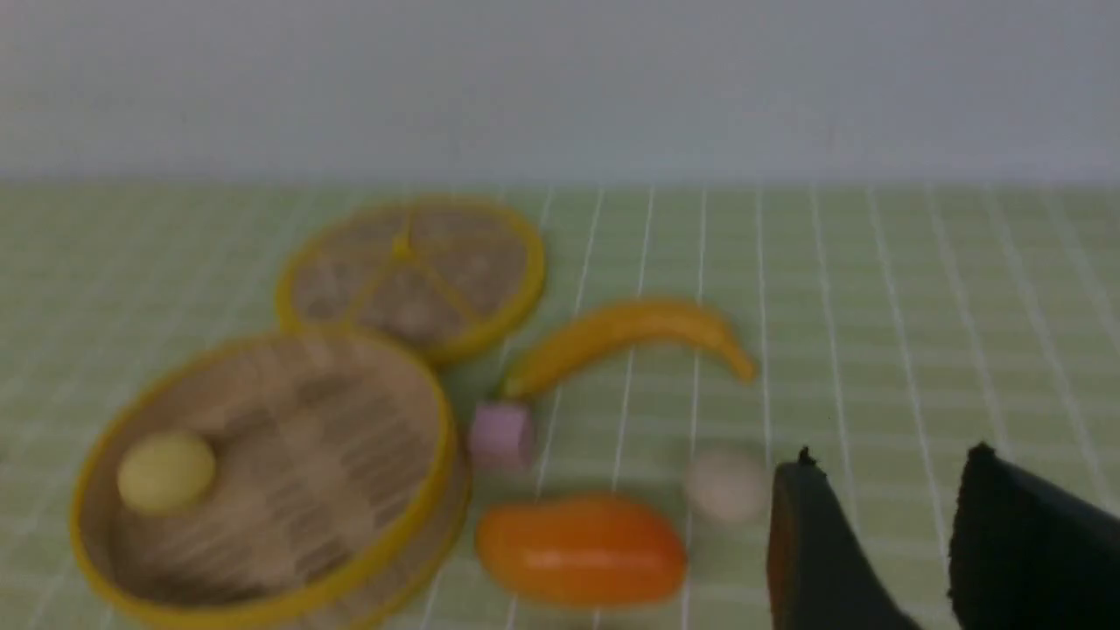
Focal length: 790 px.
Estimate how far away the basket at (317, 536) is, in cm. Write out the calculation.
Actual span ≈ 22.6 cm
Opposite edges: (79, 480), (469, 480)
Span in pixels = 469 - 79 = 390 px
Depth = focal length * actual span / span in pixels = 790 * 22.6 / 390 = 45.8 cm
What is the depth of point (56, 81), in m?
0.745
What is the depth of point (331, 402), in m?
0.527
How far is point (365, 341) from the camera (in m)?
0.532
